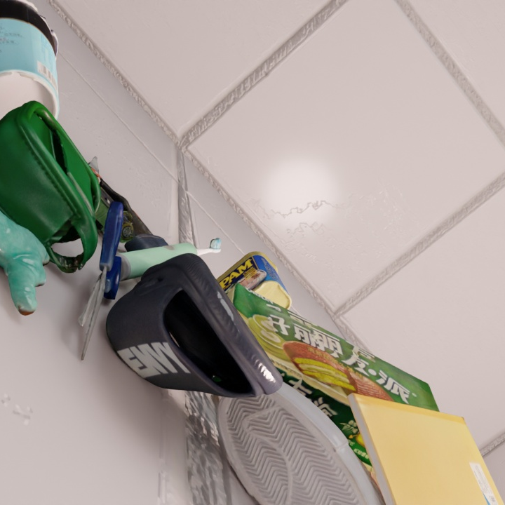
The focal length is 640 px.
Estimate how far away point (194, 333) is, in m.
0.455
